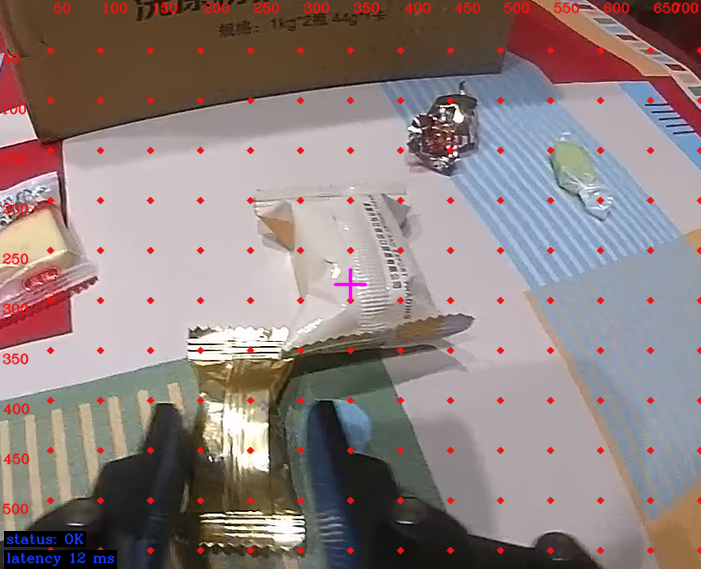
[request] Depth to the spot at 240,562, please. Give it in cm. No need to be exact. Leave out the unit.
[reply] 10
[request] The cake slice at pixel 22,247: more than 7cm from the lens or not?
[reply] yes
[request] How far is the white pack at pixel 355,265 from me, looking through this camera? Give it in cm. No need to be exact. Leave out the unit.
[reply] 13
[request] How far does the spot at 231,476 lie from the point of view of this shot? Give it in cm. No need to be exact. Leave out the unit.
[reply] 11
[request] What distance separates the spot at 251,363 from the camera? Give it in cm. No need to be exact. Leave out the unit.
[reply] 13
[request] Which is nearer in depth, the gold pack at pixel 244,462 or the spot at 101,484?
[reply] spot at 101,484
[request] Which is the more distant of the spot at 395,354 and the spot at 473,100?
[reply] spot at 473,100
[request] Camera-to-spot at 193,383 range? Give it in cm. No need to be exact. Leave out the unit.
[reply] 13
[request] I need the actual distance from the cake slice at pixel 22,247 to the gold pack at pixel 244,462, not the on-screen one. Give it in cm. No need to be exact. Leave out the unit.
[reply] 10
